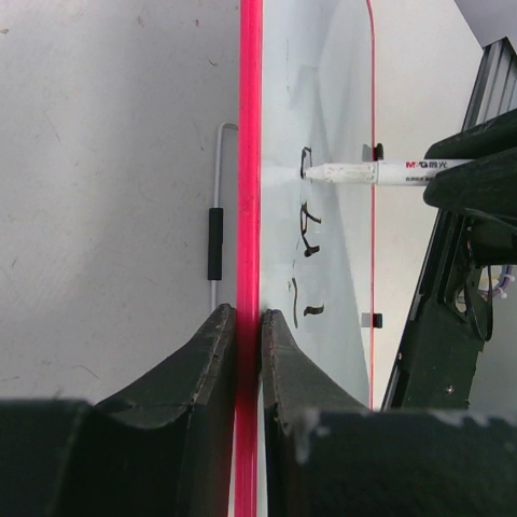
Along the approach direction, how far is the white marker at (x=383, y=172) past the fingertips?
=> 6.0 cm
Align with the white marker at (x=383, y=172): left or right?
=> right
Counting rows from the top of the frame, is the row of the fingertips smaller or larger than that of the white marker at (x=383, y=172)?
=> larger
